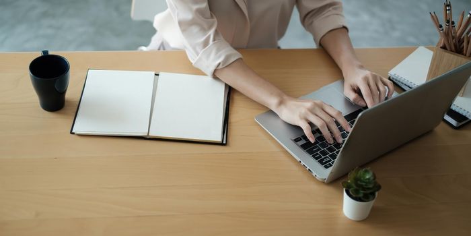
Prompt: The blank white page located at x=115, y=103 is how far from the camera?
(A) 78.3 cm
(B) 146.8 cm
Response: B

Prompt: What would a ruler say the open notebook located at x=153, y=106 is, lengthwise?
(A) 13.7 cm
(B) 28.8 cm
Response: B

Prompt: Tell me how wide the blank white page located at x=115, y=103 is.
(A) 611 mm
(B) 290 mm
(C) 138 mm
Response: C

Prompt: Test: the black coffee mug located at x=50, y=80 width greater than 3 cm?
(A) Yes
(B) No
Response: A

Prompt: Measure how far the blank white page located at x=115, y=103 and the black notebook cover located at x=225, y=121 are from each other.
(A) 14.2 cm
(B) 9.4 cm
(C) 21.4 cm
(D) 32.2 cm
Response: C

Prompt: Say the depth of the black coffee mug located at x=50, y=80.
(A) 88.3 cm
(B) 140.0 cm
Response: B

